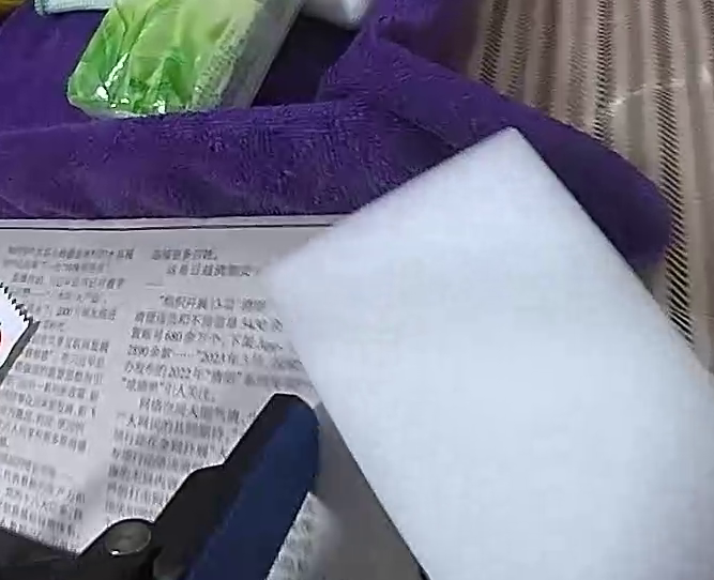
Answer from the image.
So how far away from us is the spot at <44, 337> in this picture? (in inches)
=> 6.2 inches
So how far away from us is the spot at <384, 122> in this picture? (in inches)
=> 4.6 inches
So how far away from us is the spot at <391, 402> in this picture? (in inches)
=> 3.7 inches
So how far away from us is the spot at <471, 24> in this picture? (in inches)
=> 7.0 inches
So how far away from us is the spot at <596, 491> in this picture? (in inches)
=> 3.2 inches
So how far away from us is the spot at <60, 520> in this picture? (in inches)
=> 5.3 inches
